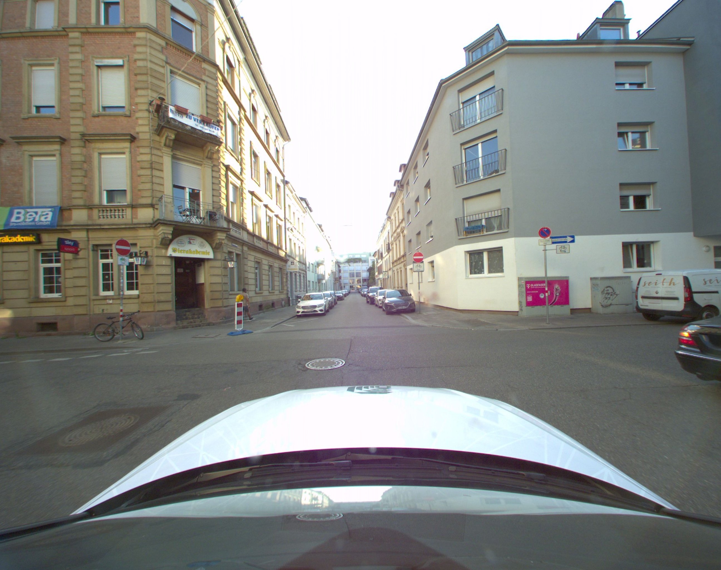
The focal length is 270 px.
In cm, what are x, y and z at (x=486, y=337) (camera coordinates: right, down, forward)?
(347, 151, 770)

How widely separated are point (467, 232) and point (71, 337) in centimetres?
1743

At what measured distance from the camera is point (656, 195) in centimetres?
1223

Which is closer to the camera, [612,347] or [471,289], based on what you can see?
[612,347]

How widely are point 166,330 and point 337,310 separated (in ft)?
36.2

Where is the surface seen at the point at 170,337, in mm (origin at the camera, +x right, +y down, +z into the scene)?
(-7192, 1969, 9936)

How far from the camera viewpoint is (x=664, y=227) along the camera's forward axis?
1213cm

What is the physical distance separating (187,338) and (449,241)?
1267 centimetres

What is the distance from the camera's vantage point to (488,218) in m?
12.6

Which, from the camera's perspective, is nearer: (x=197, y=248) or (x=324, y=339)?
(x=324, y=339)

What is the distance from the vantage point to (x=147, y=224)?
439 inches

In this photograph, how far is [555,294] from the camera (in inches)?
450

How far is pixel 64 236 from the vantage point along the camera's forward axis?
11.3 metres

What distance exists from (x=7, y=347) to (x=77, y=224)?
4991 mm

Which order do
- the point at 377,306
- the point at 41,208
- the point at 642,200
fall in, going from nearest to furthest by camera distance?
the point at 41,208, the point at 642,200, the point at 377,306

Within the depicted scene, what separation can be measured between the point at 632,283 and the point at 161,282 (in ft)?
67.4

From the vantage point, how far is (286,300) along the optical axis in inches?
994

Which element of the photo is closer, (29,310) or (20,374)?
(20,374)

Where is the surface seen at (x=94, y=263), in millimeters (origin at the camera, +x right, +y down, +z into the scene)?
(-11400, -810, 11364)

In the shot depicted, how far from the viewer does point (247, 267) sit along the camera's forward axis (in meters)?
16.3

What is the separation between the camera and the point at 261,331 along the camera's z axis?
10.9 m

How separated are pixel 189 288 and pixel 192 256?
2415mm

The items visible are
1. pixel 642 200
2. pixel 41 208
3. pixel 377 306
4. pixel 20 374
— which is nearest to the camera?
pixel 20 374
